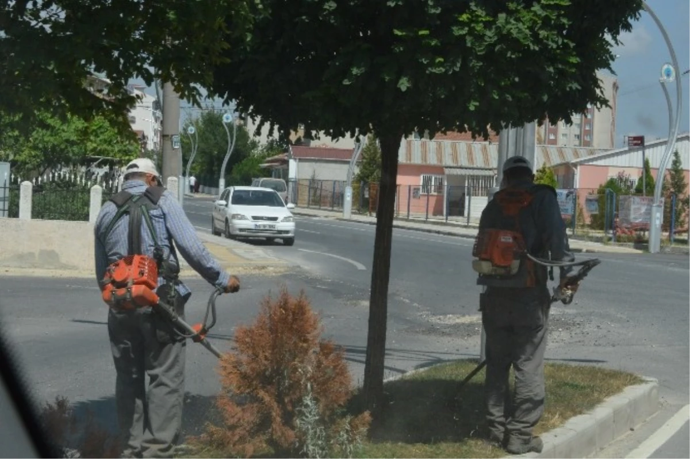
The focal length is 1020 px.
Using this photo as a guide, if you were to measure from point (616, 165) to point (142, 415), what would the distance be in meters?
48.6

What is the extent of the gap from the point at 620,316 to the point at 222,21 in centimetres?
1037

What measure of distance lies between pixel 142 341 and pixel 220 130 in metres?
71.9

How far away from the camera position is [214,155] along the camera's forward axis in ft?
256

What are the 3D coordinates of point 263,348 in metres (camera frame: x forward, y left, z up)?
(5.25, 0.42, -0.62)

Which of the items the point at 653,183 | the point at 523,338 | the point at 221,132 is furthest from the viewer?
the point at 221,132

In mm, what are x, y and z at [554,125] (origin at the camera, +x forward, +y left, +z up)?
(6637, -1369, 678)

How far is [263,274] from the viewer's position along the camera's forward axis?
19.1 m

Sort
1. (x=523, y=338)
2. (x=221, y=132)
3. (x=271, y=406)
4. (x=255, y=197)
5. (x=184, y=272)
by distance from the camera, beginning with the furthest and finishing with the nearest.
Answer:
1. (x=221, y=132)
2. (x=255, y=197)
3. (x=184, y=272)
4. (x=523, y=338)
5. (x=271, y=406)

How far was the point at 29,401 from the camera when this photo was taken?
7395mm

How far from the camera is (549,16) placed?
5535mm

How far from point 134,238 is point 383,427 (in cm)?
224

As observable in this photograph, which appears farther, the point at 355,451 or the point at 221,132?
the point at 221,132

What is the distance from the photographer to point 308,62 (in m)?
5.91

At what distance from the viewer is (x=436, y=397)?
748 cm

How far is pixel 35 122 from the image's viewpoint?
15.1 ft

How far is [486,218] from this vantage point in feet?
21.6

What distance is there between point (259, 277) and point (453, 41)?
1354cm

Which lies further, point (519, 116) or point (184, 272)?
point (184, 272)

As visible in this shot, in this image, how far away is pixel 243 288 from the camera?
16.8 meters

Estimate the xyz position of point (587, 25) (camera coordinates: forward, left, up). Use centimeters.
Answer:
(588, -140, 118)

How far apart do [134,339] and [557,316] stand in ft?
32.1

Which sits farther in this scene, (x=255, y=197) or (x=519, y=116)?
(x=255, y=197)
